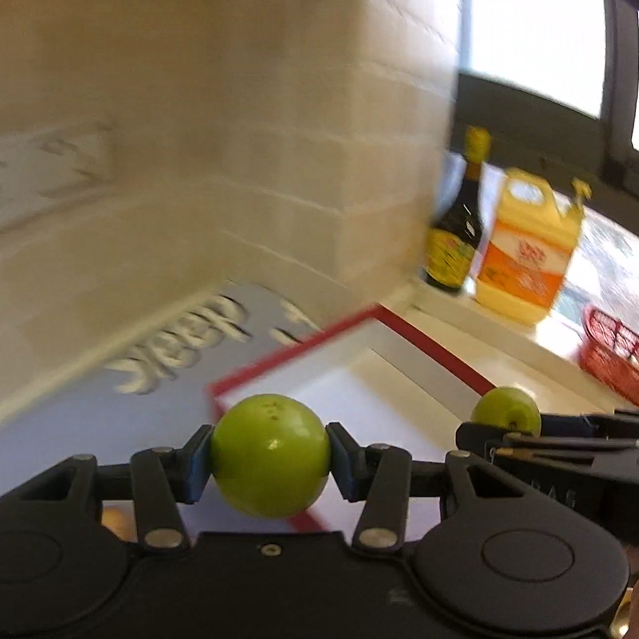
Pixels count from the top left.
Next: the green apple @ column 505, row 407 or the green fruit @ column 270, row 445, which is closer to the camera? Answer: green fruit
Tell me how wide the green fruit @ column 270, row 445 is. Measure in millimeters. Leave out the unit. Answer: 42
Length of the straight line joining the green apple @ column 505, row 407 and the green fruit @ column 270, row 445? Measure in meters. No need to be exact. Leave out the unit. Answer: 0.13
